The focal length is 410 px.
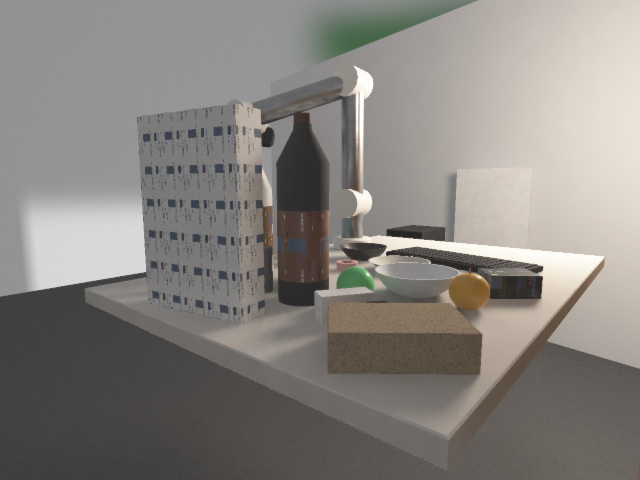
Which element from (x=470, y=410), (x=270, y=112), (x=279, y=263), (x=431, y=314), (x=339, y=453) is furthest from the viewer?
(x=339, y=453)

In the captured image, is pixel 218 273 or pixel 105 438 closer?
pixel 218 273

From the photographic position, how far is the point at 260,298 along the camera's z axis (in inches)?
24.14

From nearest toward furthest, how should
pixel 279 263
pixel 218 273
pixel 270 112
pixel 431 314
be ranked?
pixel 431 314, pixel 218 273, pixel 279 263, pixel 270 112

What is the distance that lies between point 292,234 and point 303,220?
0.03 metres

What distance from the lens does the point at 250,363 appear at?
0.47 meters

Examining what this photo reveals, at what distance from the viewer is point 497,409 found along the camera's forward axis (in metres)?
2.03

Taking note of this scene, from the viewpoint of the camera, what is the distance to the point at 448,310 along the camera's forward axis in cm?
49.7

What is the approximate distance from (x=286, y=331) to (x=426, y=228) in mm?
1608

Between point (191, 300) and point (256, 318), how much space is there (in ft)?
0.35

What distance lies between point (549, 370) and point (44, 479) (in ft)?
8.51

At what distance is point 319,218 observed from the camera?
654mm

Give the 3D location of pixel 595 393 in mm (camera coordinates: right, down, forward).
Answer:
(1475, 822, 2185)

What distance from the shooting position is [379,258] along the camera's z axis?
3.227ft

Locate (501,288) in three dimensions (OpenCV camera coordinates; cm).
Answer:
(31.3, 8.4, 70.3)

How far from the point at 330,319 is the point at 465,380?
154mm

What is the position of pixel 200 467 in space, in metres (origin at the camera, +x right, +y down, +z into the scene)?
(-0.474, 0.902, 1.618)

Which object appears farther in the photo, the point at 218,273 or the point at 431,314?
the point at 218,273

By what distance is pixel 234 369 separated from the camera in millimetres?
495

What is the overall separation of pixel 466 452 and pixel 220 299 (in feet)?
5.14

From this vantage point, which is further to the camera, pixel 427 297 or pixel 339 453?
pixel 339 453

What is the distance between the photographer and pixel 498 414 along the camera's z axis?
6.519 feet

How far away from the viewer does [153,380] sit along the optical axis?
7.659 ft
